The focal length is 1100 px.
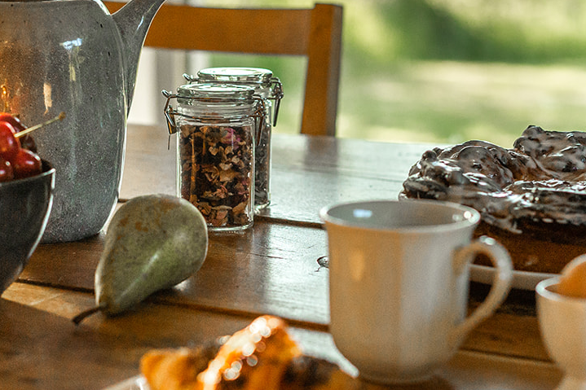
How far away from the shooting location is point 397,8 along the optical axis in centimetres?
452

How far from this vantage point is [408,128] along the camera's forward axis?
437cm

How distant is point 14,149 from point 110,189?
211mm

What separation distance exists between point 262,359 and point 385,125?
12.7ft

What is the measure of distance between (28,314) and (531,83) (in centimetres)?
388

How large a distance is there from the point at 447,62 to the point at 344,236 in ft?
13.1

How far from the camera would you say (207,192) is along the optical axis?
96cm

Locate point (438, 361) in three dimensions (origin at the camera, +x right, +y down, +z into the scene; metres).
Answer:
(0.08, 0.10, 0.64)

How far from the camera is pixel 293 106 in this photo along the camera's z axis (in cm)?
428

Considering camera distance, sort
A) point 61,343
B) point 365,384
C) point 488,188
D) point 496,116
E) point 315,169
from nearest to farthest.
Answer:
point 365,384 < point 61,343 < point 488,188 < point 315,169 < point 496,116

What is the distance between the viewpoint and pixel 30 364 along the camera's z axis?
2.19ft

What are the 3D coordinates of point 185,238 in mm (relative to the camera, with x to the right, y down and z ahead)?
(-77, 31, 791)

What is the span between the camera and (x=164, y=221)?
0.79 m

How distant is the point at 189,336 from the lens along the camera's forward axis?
72cm

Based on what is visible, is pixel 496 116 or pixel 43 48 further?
pixel 496 116

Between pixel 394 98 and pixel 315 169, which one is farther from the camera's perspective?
pixel 394 98

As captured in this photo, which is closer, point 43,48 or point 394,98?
point 43,48

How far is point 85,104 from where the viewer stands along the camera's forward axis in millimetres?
896

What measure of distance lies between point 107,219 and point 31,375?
339mm

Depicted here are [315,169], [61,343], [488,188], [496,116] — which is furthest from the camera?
[496,116]

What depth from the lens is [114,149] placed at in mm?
929

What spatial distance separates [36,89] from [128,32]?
12cm

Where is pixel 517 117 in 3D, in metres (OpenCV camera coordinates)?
(0.88, -0.31, 4.36)
